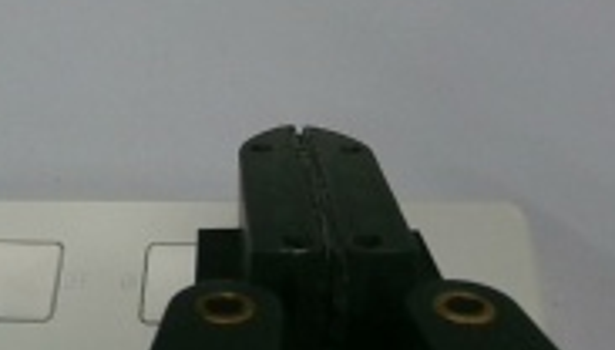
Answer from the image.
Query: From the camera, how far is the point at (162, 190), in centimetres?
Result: 15.3 centimetres
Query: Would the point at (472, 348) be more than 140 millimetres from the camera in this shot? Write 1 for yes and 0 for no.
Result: 0
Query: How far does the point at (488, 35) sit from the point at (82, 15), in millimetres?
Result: 99 millimetres
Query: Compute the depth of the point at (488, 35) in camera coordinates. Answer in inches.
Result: 6.9 inches
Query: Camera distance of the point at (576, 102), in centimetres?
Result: 16.7 centimetres
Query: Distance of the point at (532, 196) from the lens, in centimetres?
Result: 15.5 centimetres
